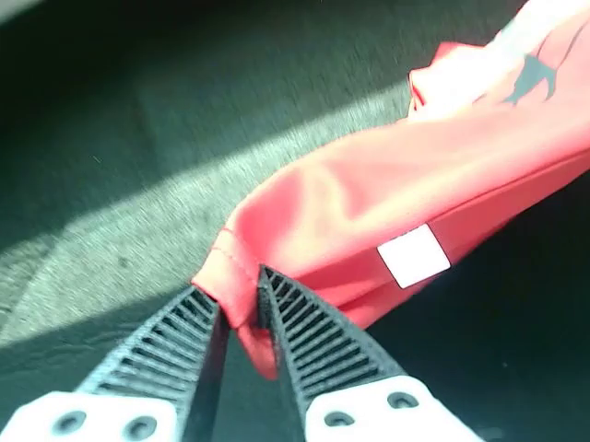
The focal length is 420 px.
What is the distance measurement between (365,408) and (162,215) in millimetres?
299

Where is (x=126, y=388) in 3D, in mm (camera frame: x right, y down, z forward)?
(-31, 34, 82)

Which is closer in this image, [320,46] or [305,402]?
[305,402]

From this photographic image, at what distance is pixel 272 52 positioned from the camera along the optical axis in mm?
343

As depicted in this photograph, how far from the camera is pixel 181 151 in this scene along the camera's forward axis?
13.79 inches

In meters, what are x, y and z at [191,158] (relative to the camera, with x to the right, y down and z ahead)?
(-0.077, -0.047, 0.347)

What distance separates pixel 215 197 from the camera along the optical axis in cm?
33.8

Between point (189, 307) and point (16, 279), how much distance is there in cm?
33.4

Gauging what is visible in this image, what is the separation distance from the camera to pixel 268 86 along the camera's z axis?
339mm

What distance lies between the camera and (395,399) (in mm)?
79

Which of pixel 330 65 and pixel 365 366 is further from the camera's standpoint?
pixel 330 65

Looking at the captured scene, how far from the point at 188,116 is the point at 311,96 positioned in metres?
0.105

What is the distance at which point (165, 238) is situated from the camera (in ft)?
1.133

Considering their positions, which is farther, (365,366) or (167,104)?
(167,104)

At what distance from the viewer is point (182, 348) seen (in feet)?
0.309

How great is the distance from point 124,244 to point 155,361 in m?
0.282

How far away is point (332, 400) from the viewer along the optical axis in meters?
0.076

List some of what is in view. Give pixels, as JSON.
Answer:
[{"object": "small white label", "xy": [414, 256]}]
